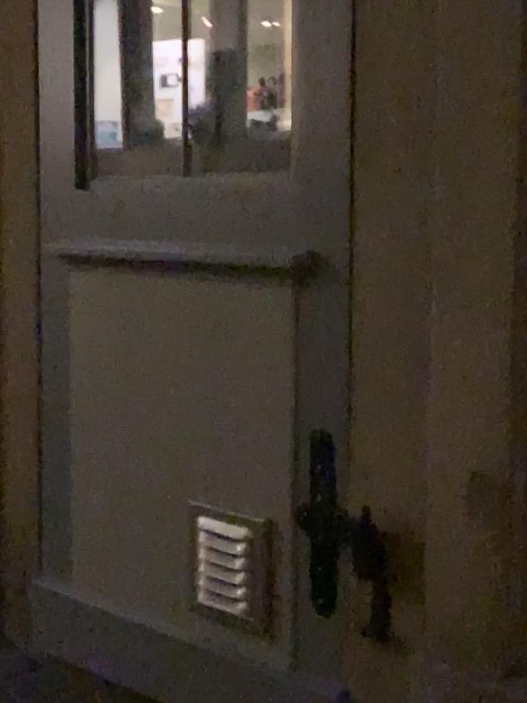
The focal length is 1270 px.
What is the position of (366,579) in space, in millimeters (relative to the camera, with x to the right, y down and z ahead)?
(160, 353, 1975)

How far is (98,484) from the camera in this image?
246cm

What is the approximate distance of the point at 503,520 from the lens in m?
1.75

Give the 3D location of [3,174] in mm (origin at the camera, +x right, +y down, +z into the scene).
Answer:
(-539, -368, 2651)

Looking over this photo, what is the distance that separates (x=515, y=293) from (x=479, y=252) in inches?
3.2

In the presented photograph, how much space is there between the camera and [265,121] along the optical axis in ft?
7.07

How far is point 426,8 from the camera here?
1.79m

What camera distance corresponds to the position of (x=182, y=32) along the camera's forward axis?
2.28 metres

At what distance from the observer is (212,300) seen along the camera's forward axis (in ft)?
7.14

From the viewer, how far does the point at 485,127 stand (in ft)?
5.59

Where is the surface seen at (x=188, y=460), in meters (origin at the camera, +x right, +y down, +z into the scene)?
(-0.13, 0.19, 2.25)

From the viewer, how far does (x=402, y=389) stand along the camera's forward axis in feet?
6.20

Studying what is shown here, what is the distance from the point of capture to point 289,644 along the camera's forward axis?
6.91 ft
